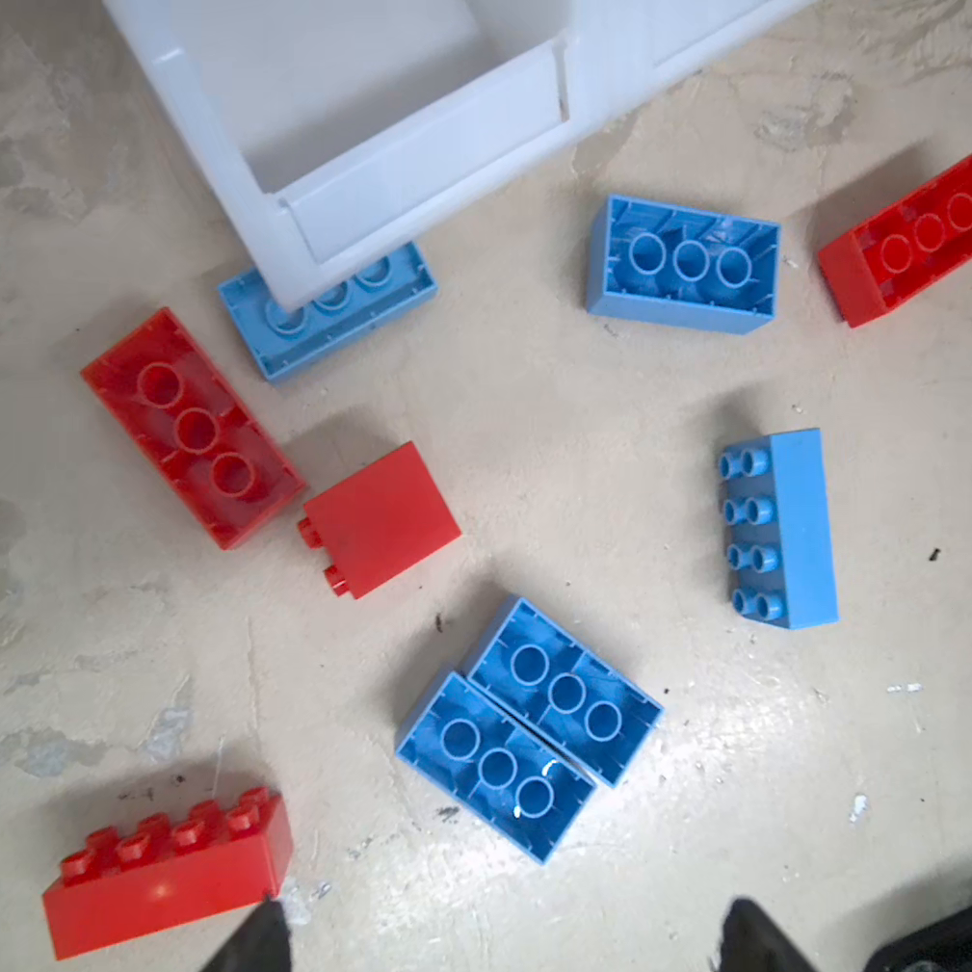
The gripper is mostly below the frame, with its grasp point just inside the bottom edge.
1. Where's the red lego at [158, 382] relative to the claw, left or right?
left
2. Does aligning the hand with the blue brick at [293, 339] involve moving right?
no
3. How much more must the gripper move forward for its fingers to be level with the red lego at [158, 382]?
142 millimetres
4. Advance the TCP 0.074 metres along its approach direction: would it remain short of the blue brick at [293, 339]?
yes
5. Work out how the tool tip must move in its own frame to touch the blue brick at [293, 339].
left 67 millimetres, up 52 millimetres, forward 161 millimetres
